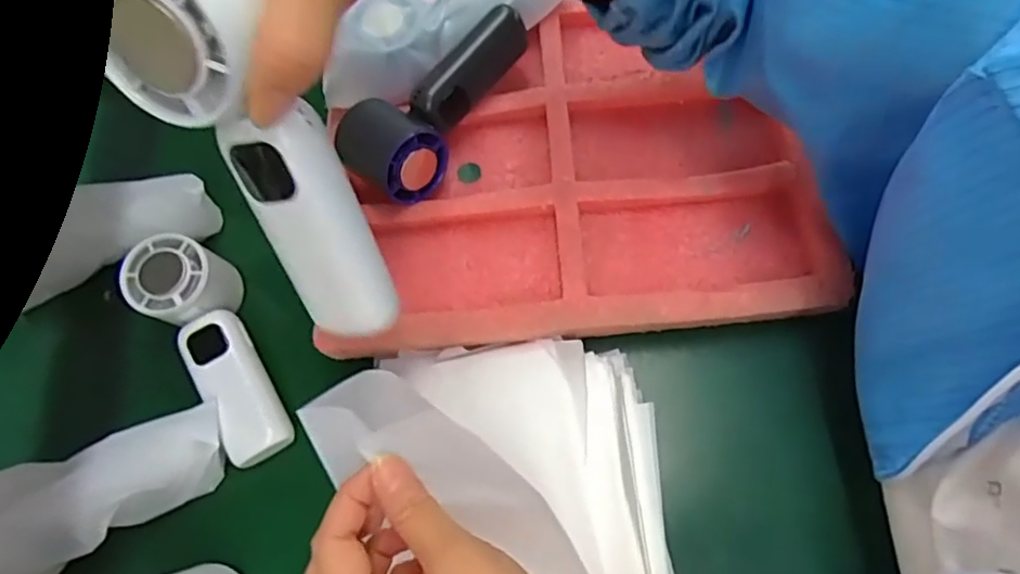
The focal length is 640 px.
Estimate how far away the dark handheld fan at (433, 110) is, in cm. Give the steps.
Endpoints: (342, 163), (527, 36)
True span ≈ 15.7 cm
Span in the image = √((527 - 342)² + (163 - 36)²) = 224 px
Distance from the camera = focal length × true span / span in the image = 640 × 15.7 / 224 = 44.9 cm
